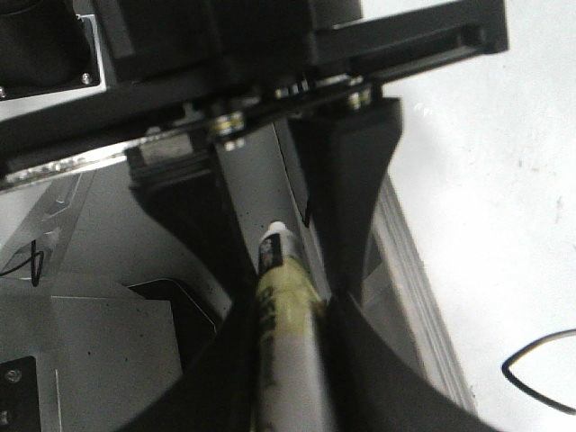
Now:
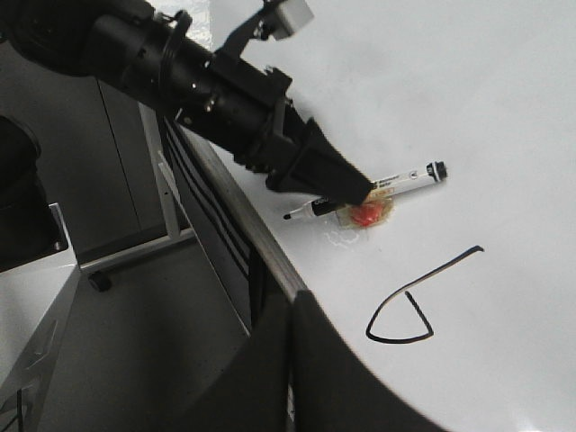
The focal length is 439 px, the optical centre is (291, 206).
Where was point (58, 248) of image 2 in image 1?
[86, 83]
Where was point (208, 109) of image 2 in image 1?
moved
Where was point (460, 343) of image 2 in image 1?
out of view
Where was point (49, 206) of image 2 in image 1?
[77, 20]
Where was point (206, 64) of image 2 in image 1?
moved
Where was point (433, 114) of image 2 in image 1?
out of view
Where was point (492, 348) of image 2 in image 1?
out of view
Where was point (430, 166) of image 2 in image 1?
out of view
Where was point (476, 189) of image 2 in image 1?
out of view
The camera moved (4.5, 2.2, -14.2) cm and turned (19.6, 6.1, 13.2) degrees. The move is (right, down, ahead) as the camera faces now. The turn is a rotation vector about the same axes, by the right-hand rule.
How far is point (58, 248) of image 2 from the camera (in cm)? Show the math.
Match in image 1: (86, 83)
Lens distortion: small
Corrected for the turn = (86, 83) rotated by (-19.6, -6.1, -13.2) degrees = (24, 290)
Shift in y = 290 - 248 = 42 px
Pixels from centre = 290 - 206 = 84 px
Depth = (focal length * move down - pixels from centre * move ahead) / shift = (439 * 2.2 - 84 * (-14.2)) / 42 = (965.8 - (-1192.8)) / 42 = 2158.6 / 42 = 51.4 cm
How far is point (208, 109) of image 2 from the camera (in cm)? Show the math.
Match in image 1: it moved, so can't triangulate
Depth by eye: about 27.3 cm
